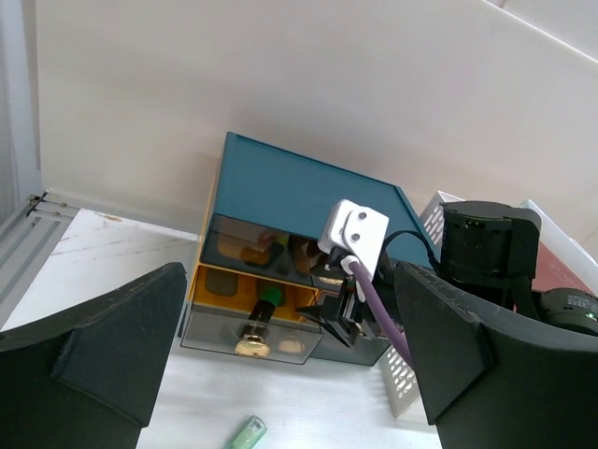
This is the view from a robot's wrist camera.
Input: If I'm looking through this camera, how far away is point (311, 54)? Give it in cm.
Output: 57.7 cm
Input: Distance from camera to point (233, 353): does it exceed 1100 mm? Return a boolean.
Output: false
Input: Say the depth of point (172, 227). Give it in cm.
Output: 74.0 cm
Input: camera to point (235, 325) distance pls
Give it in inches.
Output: 20.5 in
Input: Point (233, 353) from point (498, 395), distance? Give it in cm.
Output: 51.5 cm
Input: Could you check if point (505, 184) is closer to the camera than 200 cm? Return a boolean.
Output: true
